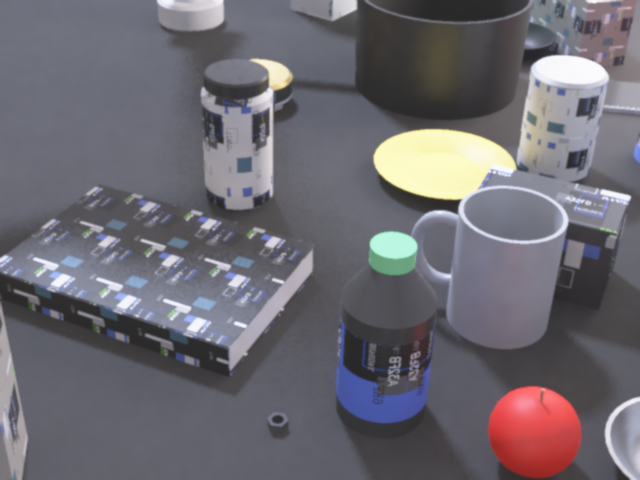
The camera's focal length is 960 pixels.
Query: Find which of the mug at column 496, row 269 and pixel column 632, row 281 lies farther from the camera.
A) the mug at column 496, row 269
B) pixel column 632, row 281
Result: B) pixel column 632, row 281
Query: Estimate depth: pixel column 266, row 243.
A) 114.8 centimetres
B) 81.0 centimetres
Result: B) 81.0 centimetres
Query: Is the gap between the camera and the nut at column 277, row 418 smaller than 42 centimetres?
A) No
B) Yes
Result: A) No
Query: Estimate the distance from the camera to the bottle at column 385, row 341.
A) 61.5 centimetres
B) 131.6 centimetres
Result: A) 61.5 centimetres
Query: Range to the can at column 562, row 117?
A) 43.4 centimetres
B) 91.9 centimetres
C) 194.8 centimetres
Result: B) 91.9 centimetres
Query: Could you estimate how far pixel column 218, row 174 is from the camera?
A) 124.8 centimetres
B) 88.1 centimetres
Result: B) 88.1 centimetres
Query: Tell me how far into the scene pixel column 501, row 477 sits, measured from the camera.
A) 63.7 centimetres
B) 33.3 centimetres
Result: A) 63.7 centimetres
